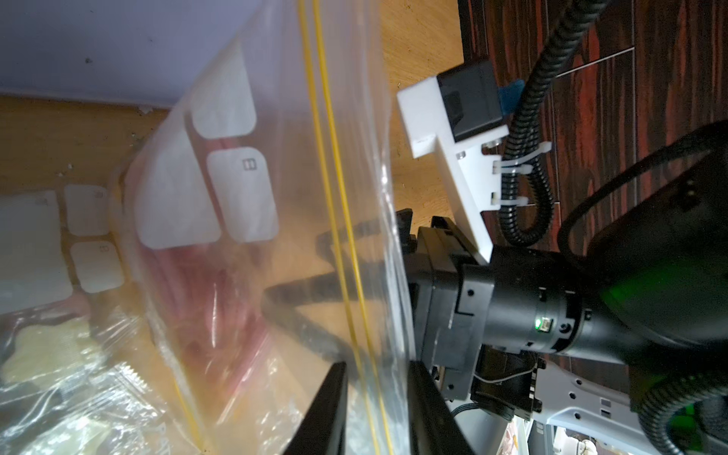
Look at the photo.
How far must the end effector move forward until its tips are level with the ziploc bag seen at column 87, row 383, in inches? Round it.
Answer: 1 in
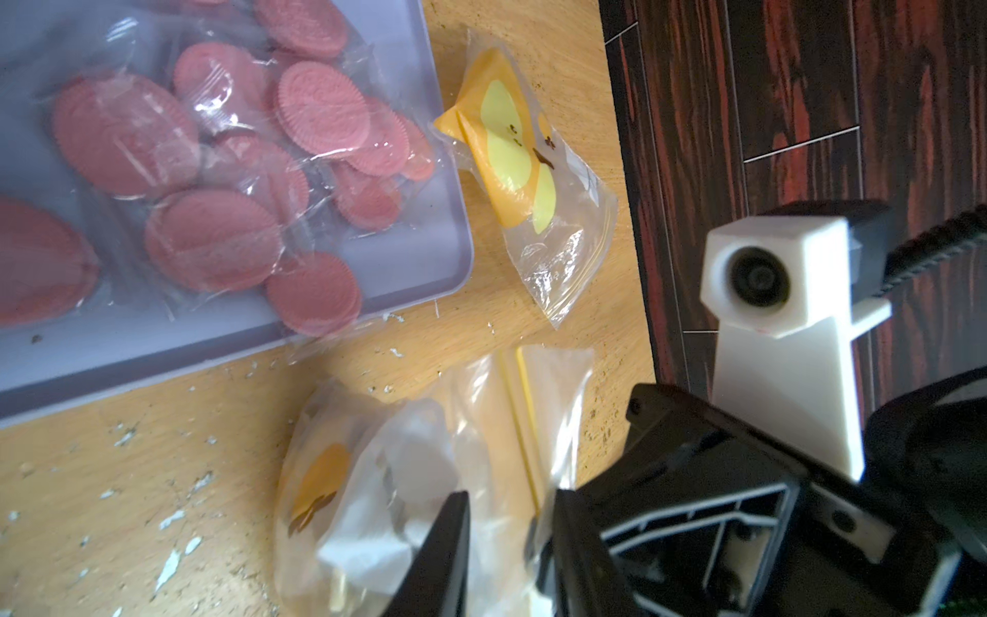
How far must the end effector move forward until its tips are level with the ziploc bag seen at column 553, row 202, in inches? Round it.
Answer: 9 in
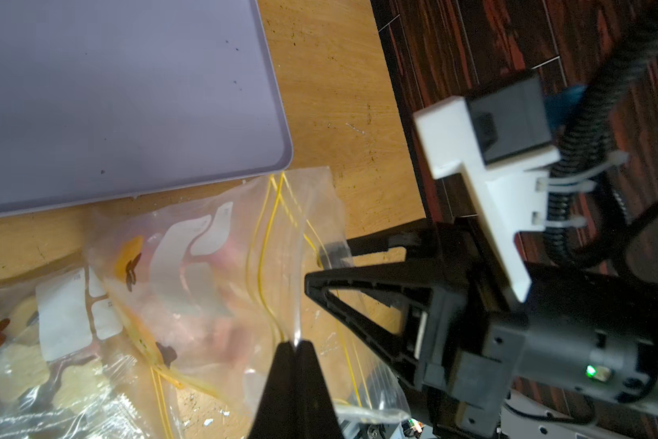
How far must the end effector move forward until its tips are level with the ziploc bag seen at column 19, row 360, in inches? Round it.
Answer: 2 in
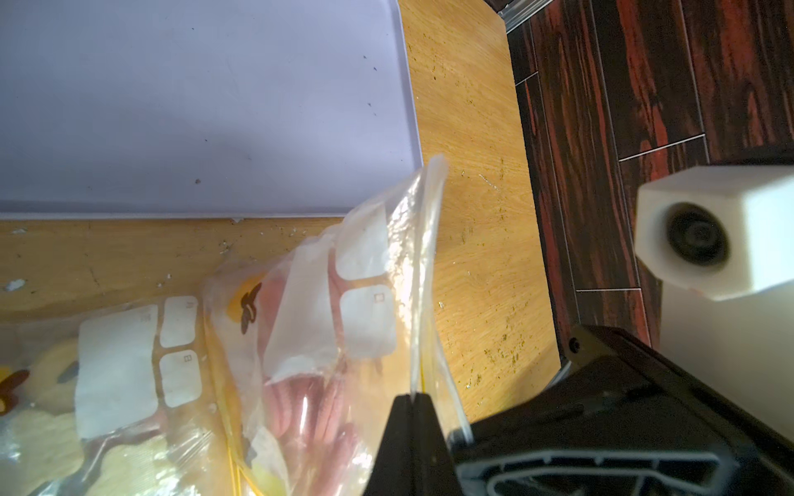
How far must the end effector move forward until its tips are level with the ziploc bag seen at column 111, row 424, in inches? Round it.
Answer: 1 in
